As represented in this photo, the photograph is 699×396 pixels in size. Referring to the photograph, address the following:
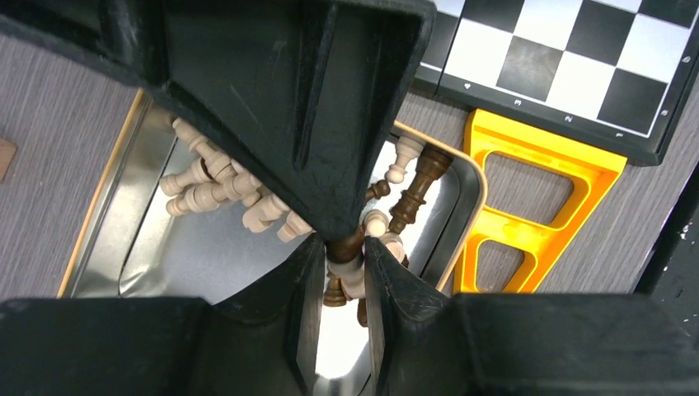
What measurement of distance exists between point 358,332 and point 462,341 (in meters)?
0.217

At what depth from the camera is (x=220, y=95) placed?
8.4 cm

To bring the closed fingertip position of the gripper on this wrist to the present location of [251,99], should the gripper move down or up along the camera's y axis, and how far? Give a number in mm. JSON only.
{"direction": "up", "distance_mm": 43}

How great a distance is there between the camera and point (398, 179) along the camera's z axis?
215 mm

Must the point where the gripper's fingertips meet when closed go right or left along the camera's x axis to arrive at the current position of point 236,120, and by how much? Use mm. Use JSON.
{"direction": "left", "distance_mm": 25}

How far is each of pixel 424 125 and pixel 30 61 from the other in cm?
26.6

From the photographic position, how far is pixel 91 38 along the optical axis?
0.065 metres

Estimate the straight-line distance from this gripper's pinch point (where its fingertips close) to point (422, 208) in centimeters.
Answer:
9.6

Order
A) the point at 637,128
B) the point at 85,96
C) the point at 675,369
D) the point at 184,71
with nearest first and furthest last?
the point at 675,369, the point at 184,71, the point at 637,128, the point at 85,96

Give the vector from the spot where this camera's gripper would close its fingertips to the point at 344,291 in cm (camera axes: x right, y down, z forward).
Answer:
(0.0, 3.9, 7.1)

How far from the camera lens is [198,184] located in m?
0.225

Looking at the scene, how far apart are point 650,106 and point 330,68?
0.715ft

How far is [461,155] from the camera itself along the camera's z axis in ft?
0.571

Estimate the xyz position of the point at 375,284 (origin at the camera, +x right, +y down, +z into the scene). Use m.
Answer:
(0.007, 0.023, 0.095)

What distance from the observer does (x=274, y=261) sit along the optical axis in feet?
0.778

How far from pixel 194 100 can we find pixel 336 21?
0.124ft

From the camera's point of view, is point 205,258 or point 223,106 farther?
point 205,258

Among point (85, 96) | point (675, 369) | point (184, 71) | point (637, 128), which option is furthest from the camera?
point (85, 96)

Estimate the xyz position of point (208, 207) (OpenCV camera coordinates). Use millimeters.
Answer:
(-86, 5, 216)

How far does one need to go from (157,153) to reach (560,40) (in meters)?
0.252

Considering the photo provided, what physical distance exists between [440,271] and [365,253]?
7.9 centimetres

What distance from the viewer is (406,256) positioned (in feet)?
0.703

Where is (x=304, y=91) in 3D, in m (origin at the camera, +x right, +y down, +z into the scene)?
(-0.011, -0.027, 0.091)

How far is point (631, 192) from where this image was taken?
228 millimetres

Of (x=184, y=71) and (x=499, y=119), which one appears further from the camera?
(x=499, y=119)

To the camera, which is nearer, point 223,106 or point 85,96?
point 223,106

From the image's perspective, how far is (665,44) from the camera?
205 mm
